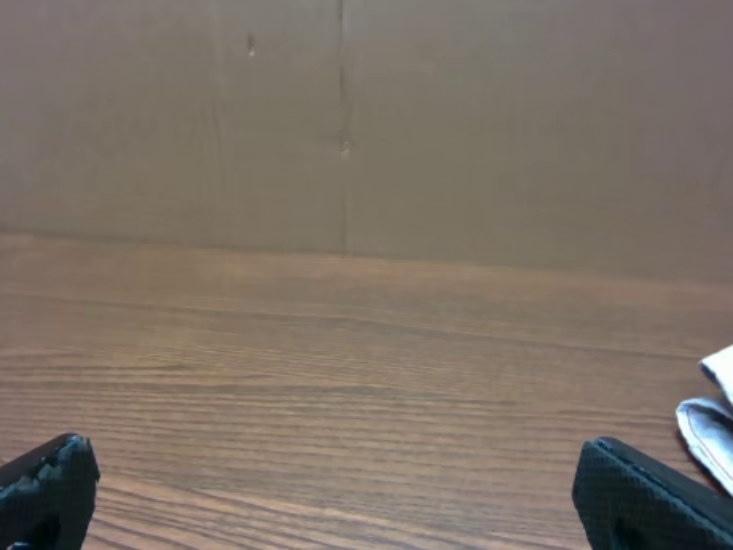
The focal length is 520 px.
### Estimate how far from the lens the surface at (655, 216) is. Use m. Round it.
It's about 0.57 metres away.

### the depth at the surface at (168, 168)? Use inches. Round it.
Somewhere near 25 inches.

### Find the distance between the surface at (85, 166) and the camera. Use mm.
Its depth is about 641 millimetres.

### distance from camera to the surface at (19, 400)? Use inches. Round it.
I'd estimate 15 inches.

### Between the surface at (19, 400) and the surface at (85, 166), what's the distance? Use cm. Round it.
Roughly 36 centimetres.

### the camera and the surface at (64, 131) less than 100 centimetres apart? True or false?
true

